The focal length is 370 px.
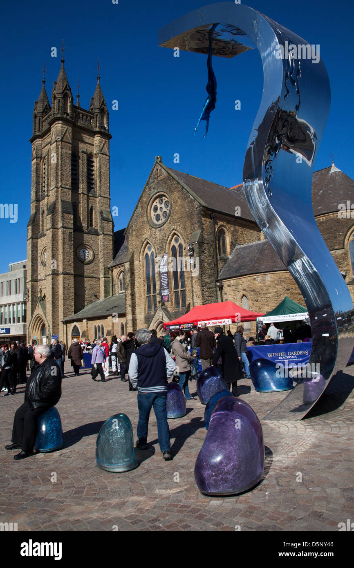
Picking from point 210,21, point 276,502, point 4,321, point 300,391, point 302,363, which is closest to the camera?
point 276,502

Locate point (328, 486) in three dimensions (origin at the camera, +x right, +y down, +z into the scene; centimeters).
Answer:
(157, 209, 379)

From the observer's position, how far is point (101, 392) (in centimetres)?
1161

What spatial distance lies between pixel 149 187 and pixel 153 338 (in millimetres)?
19109

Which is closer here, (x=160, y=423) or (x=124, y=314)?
(x=160, y=423)

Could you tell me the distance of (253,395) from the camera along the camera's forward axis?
9086 mm

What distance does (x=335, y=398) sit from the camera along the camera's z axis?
310 inches

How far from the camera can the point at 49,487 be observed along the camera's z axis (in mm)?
4203

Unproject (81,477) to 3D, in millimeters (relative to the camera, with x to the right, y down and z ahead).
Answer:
(-1168, 2373, 4480)

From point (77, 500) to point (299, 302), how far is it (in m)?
19.9

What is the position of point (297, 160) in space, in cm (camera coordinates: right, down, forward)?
(224, -229, 678)

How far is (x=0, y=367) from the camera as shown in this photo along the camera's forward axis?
43.4 feet

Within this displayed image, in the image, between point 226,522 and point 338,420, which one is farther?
point 338,420

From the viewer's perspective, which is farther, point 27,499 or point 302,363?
point 302,363

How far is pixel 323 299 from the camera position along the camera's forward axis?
5.84 meters

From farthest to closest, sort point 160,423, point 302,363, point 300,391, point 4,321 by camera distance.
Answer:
point 4,321
point 302,363
point 300,391
point 160,423

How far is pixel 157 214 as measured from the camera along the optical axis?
92.0 ft

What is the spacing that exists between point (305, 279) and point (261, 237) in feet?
80.5

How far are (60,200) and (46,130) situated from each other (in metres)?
9.52

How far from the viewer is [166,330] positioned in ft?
78.1

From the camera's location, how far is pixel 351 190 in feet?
80.7

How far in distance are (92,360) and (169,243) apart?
44.8ft
